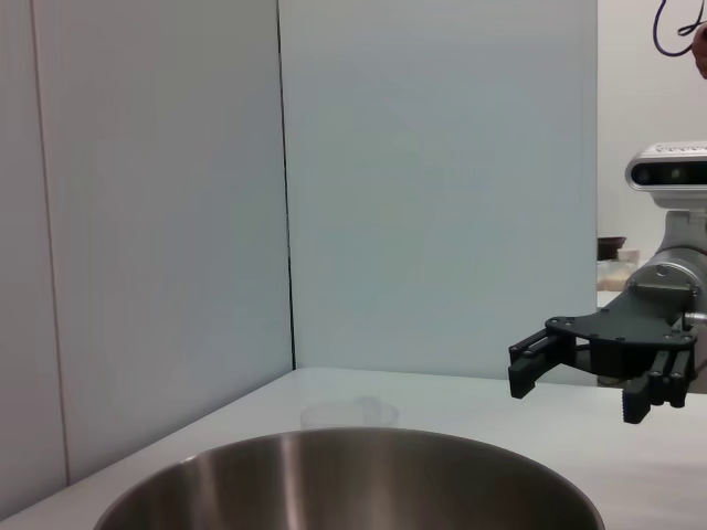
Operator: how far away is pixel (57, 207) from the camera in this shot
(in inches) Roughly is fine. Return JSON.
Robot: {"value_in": 22}
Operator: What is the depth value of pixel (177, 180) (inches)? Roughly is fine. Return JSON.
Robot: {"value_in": 27}
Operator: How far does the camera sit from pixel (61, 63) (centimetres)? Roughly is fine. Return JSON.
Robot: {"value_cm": 56}
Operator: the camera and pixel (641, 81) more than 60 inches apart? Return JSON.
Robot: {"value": true}
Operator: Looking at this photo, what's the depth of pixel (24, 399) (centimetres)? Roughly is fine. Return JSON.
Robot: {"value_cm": 53}
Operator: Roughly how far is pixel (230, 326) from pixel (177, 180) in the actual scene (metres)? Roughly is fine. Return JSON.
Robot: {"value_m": 0.19}
